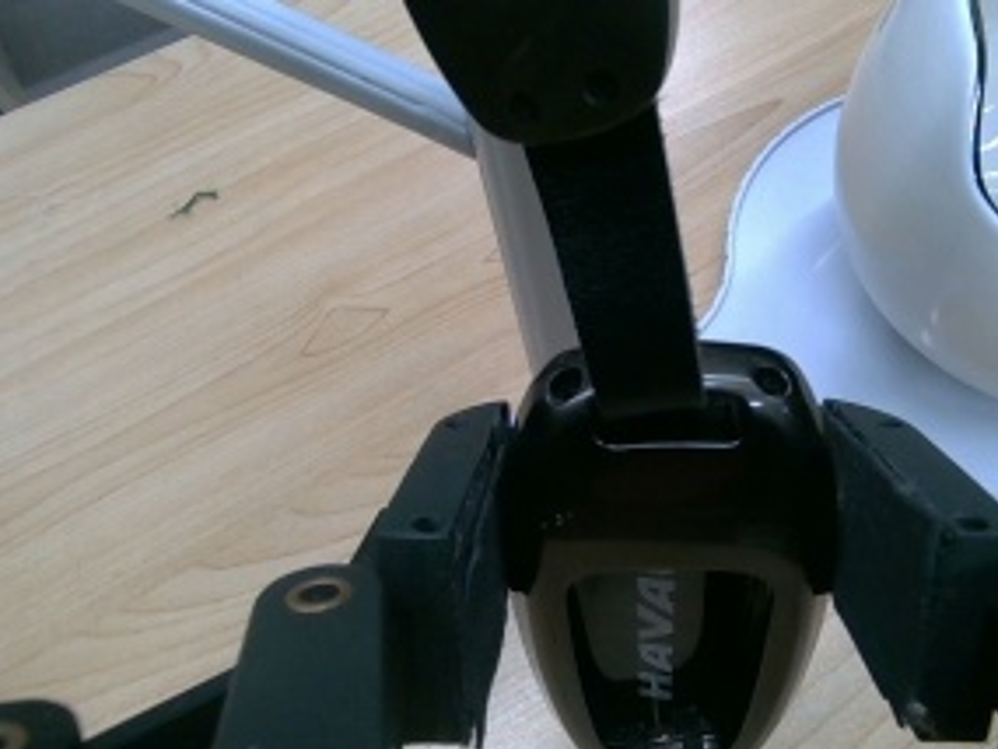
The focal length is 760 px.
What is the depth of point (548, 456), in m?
0.087
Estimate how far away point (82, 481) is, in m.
0.233
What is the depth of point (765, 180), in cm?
26.0
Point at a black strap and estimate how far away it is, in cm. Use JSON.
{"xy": [600, 176], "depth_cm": 7.1}
